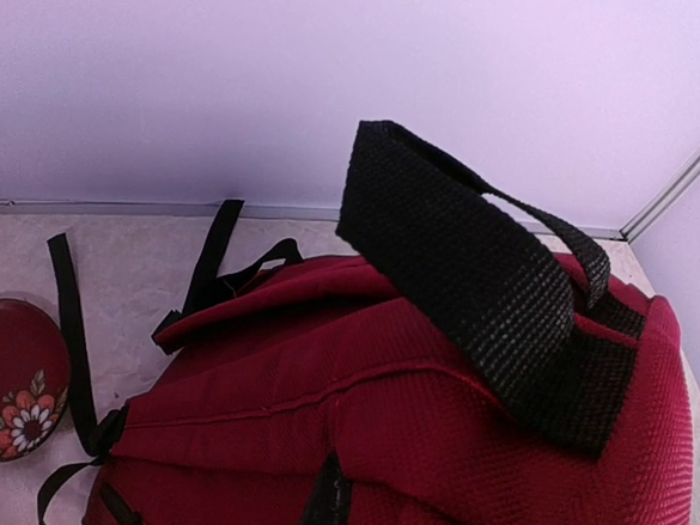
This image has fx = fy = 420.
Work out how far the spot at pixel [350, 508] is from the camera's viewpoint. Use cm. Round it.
Approximately 7 centimeters.
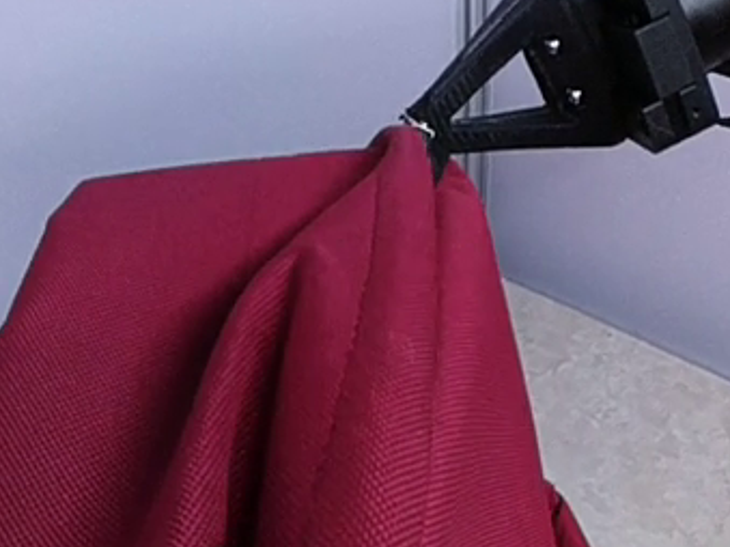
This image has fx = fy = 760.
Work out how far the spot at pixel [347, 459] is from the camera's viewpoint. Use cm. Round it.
Approximately 10 centimeters.
